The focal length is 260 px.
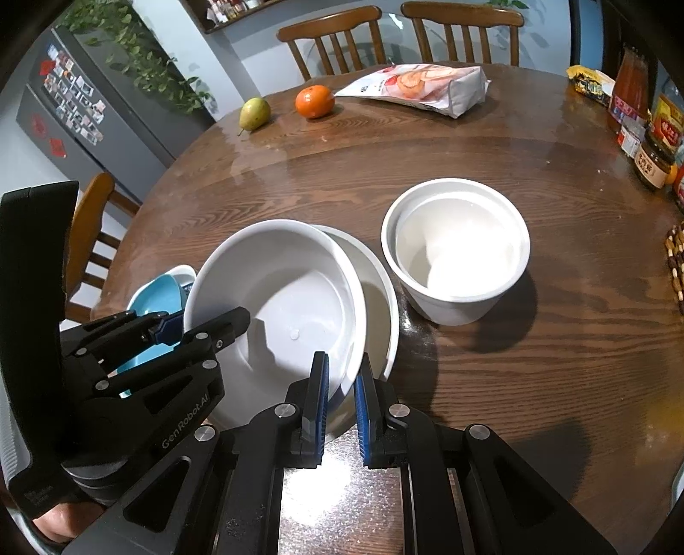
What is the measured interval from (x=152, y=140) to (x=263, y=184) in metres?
1.045

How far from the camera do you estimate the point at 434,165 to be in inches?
9.06

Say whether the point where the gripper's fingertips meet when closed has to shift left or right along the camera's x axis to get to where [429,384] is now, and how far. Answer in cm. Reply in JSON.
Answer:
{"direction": "right", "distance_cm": 5.6}

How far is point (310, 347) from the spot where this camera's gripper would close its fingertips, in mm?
34

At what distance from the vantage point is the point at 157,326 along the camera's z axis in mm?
131

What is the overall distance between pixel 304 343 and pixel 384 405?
0.273 ft

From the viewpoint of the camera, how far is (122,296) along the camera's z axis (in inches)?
12.52

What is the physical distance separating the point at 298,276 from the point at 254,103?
382 millimetres

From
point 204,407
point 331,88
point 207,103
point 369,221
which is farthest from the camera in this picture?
point 207,103

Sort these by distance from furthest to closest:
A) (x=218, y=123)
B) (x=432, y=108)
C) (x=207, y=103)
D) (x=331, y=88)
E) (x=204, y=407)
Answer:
1. (x=207, y=103)
2. (x=218, y=123)
3. (x=331, y=88)
4. (x=432, y=108)
5. (x=204, y=407)

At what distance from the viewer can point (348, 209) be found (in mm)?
236

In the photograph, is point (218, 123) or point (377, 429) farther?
point (218, 123)

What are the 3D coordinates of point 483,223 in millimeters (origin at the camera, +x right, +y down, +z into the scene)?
(89, -43, 143)

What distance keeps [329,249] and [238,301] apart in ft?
0.263

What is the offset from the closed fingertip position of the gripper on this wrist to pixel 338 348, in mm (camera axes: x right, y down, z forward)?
(-2, -5, 18)

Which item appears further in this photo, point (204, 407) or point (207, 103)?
point (207, 103)

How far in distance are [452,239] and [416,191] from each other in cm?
4.6

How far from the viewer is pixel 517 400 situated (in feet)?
0.429

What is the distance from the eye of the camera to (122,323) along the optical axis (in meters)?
0.123

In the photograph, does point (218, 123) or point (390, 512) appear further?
point (218, 123)

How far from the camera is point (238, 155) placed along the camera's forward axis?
0.365 m

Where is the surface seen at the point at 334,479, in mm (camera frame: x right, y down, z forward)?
(-4, 125, 144)

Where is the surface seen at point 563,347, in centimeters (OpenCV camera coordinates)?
(15.5, 3.8, 13.1)

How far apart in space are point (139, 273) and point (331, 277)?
1.148 feet

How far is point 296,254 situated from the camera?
152 mm

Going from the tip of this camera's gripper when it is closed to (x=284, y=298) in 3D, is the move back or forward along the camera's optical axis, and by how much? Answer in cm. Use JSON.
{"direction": "forward", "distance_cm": 3.9}

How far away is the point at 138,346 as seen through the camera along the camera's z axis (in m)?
0.120
